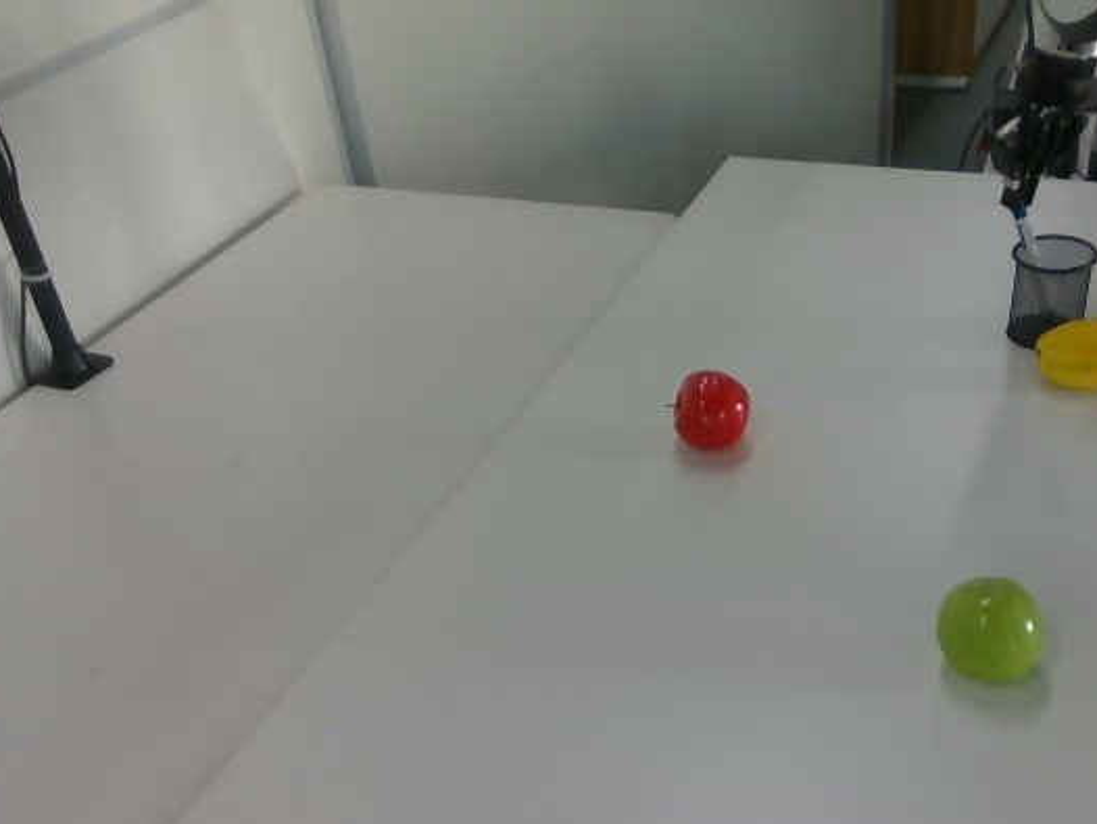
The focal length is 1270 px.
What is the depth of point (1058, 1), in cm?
110.3
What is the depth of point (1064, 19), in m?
1.108
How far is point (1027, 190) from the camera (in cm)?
138.7
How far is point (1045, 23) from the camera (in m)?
1.232
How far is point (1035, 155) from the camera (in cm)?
133.0
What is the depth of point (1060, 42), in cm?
123.2
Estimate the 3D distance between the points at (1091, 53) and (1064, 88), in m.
0.042
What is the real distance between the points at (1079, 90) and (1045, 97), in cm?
3.3
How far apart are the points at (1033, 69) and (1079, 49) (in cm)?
5.0
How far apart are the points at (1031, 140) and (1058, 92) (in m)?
0.062
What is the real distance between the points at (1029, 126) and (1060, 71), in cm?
6.4
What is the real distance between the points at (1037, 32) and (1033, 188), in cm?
18.5
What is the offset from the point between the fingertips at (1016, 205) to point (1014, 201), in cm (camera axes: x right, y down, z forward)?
-0.7, 0.0, -1.8
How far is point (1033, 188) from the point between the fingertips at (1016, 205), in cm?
2.5
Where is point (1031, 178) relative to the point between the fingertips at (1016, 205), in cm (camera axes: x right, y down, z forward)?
1.1, -2.5, -1.8
